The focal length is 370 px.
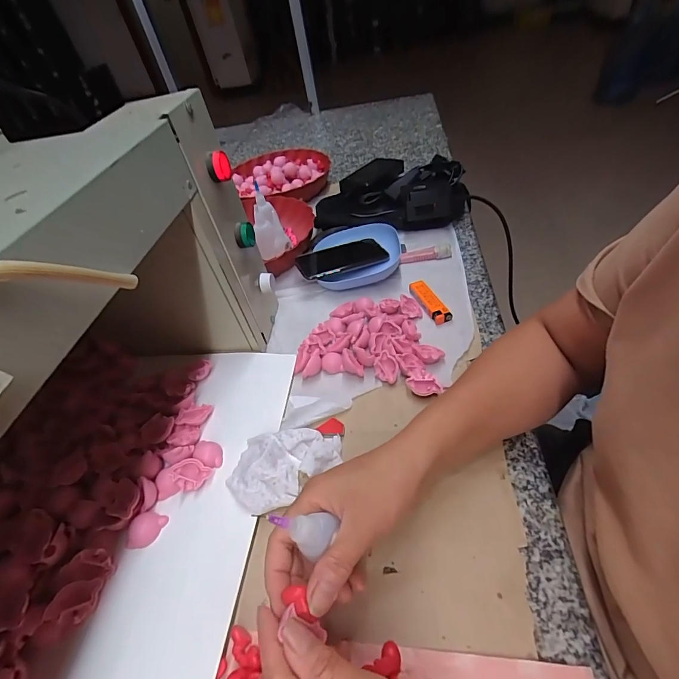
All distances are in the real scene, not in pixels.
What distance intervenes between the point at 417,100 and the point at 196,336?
1063 millimetres

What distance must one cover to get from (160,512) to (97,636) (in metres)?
0.093

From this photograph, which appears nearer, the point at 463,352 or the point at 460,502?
the point at 460,502

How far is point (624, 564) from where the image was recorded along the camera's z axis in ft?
0.757

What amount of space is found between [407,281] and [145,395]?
375mm

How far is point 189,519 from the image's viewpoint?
1.133 ft

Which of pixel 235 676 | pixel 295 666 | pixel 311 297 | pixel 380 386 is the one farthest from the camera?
pixel 311 297

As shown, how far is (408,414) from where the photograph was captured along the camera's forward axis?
1.287 feet

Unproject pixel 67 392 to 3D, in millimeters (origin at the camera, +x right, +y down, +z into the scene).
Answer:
(-333, 65, 458)

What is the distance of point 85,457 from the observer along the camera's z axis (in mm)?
359

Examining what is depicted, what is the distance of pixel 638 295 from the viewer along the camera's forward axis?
0.778 feet

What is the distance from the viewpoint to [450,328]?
46.7cm

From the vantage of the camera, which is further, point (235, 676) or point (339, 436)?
point (339, 436)

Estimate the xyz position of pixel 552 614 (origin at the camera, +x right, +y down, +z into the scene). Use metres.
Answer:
(0.151, 0.195, 0.266)

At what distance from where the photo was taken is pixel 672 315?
0.218 meters

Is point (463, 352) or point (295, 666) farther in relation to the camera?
point (463, 352)

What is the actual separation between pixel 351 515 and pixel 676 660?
7.14 inches

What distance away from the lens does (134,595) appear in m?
0.313

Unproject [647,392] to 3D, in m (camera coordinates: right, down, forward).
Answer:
(0.187, 0.032, 0.227)

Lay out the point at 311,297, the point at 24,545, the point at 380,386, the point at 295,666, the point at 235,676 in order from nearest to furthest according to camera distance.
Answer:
1. the point at 295,666
2. the point at 235,676
3. the point at 24,545
4. the point at 380,386
5. the point at 311,297

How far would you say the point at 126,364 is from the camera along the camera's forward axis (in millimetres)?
480

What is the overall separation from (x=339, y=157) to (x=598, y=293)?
31.28 inches

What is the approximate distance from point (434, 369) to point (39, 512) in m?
0.397
